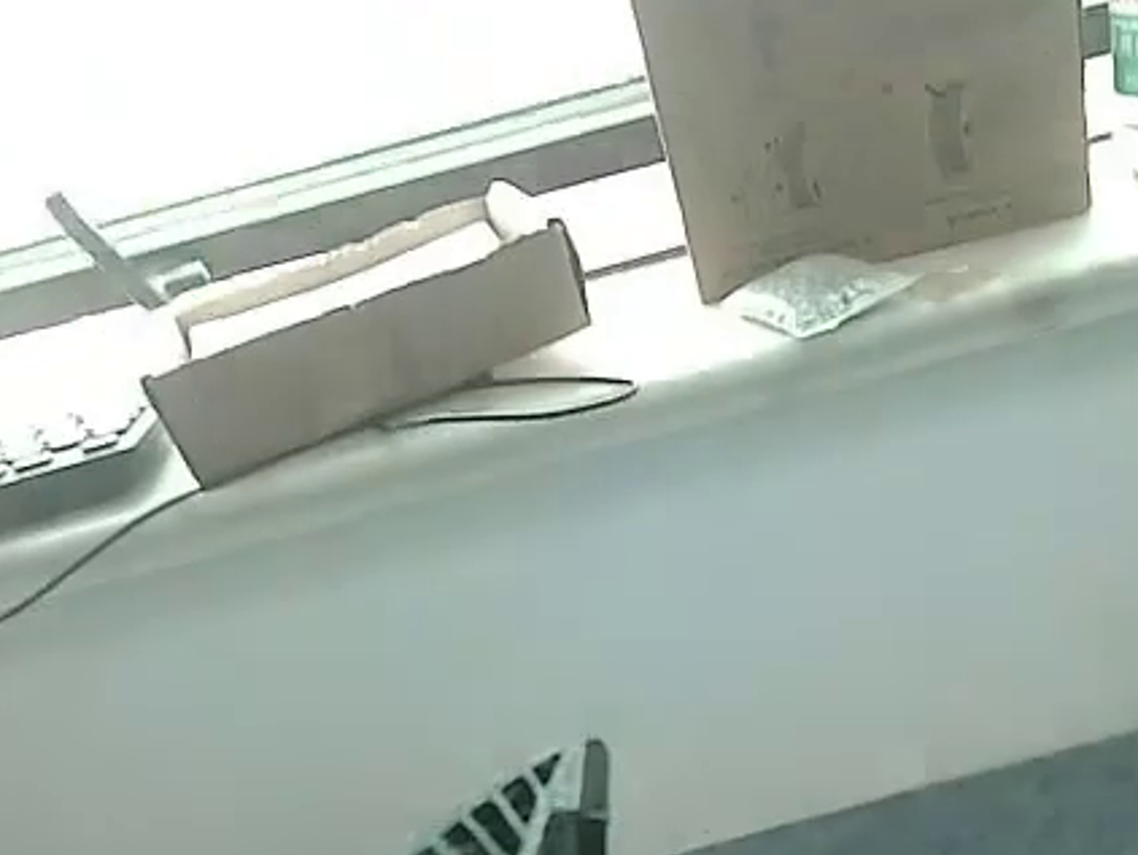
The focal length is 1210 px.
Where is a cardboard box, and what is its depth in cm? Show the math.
Pixel: (373, 343)
Opposite edges: (155, 407), (566, 243)
Apparent size = √((566 - 155)² + (407 - 243)²) = 443 px
True size ≈ 17.0 cm
Depth = focal length × true size / apparent size = 1210 × 17.0 / 443 = 46.4 cm
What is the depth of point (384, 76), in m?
0.735
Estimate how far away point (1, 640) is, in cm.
54.1
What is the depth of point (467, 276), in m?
0.481
